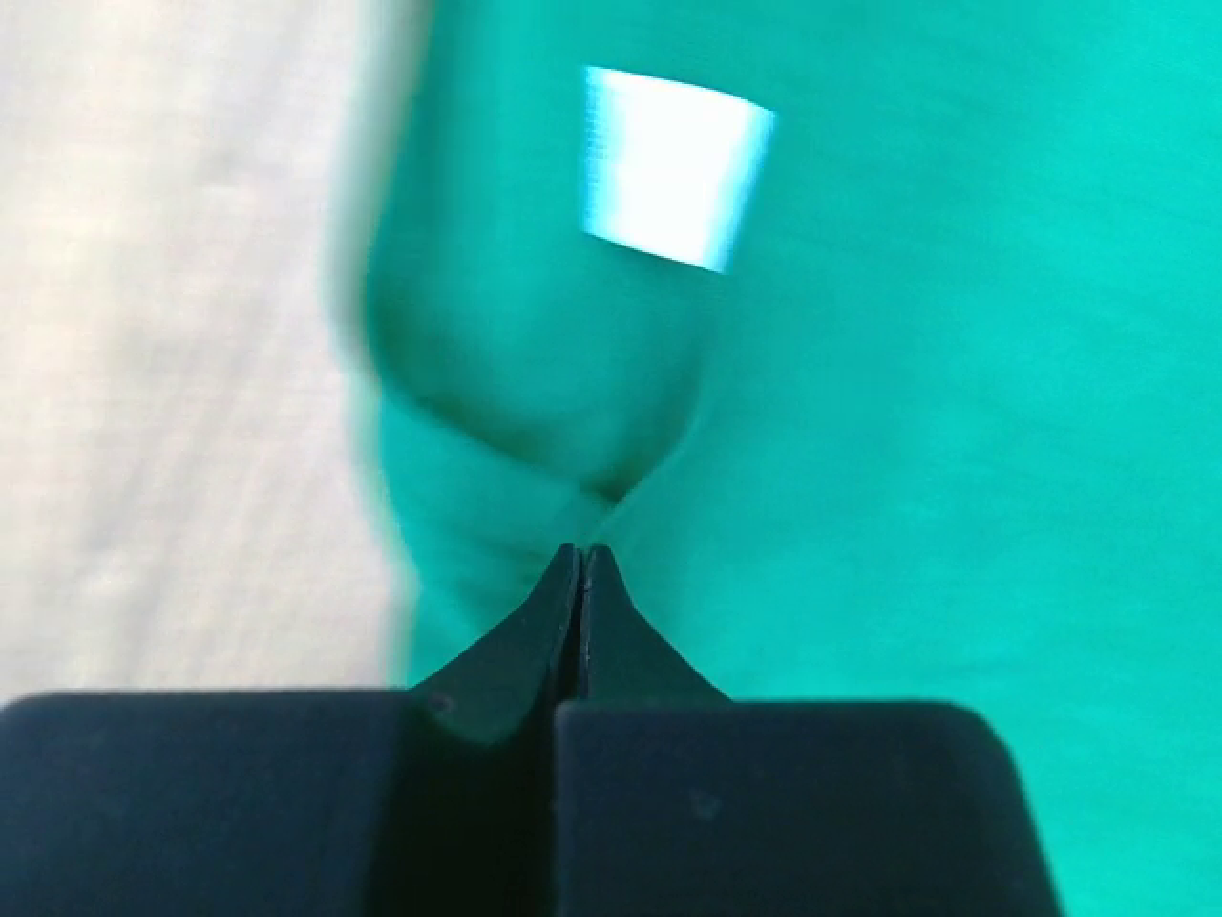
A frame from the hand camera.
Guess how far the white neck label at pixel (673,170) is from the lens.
16.0 centimeters.
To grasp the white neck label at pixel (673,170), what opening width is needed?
3.8 centimeters.
